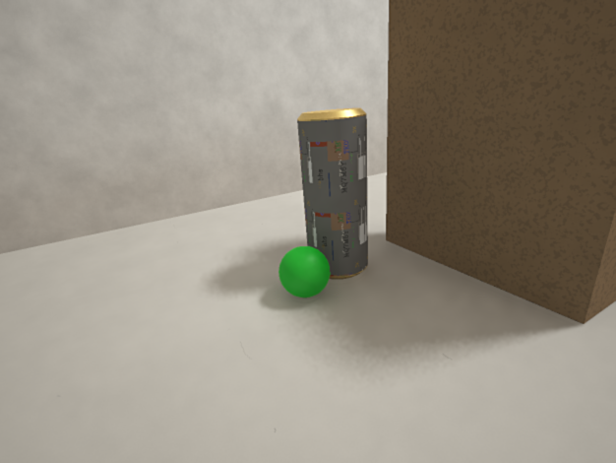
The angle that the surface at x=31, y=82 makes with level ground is 90°.
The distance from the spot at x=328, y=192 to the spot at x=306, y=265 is 58 mm.
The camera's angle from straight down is 69°.
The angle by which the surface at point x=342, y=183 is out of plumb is 0°.
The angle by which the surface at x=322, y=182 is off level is 90°.
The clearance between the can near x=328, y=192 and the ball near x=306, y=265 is 5 mm.
